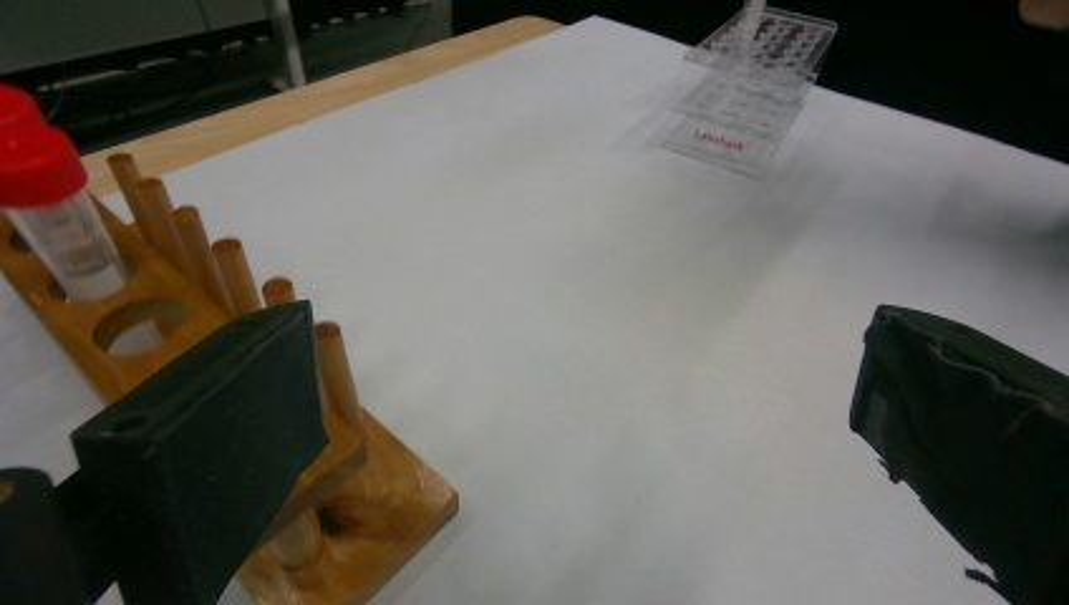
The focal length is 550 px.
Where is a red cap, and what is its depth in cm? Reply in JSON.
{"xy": [41, 172], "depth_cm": 12.8}
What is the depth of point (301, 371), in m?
0.081
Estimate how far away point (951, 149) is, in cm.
46.1
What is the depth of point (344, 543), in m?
0.181
